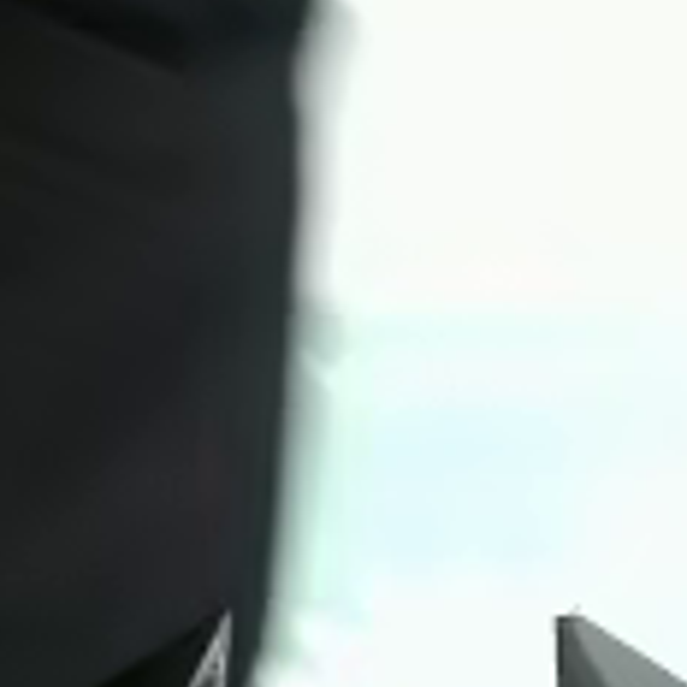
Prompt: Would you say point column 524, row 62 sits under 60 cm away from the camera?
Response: yep

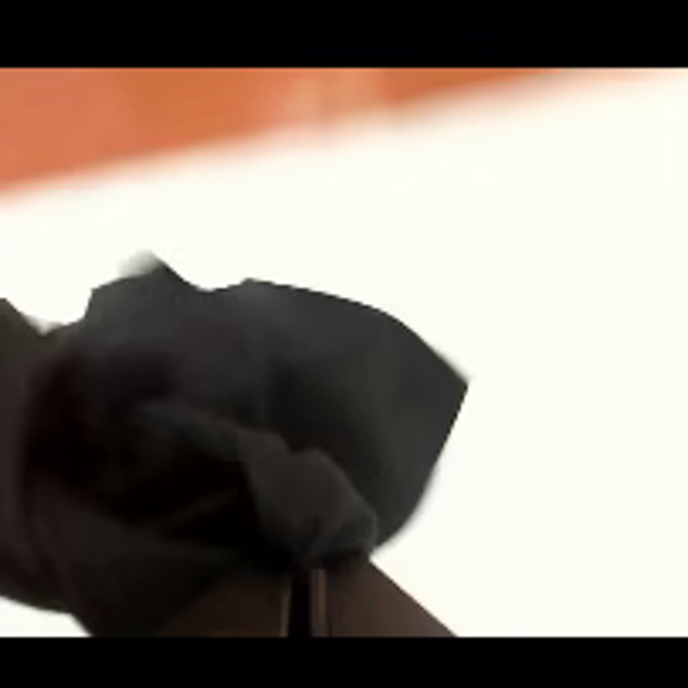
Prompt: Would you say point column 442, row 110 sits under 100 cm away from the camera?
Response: yep

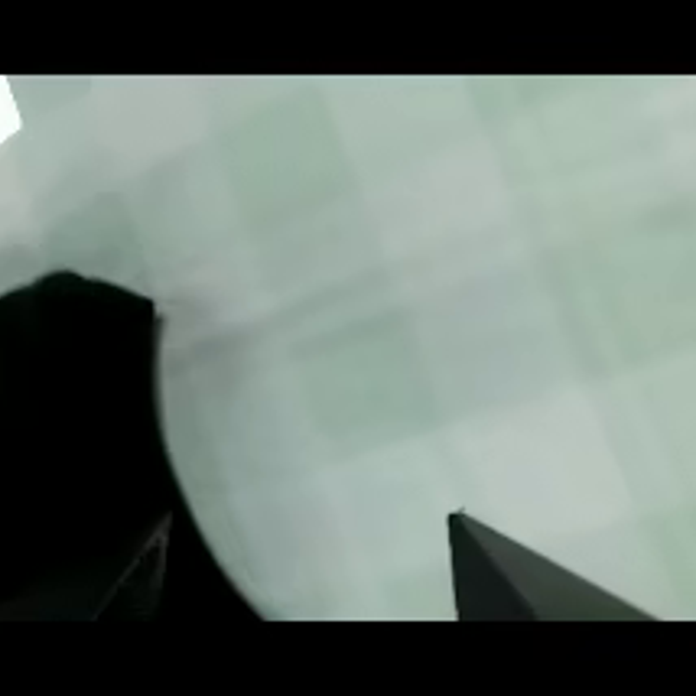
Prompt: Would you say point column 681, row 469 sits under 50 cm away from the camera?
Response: yep

